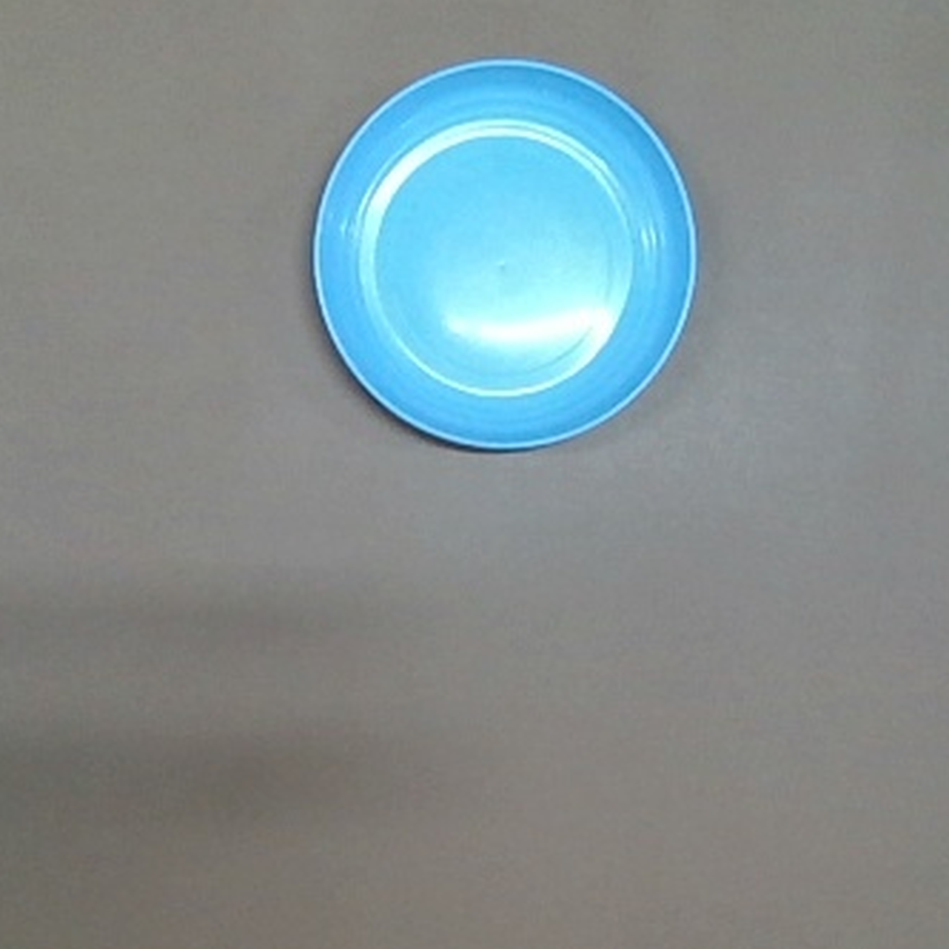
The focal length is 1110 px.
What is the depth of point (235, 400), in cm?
59.5
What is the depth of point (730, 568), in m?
0.609
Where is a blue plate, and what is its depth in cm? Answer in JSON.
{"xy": [502, 226], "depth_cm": 58.6}
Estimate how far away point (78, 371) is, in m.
0.592
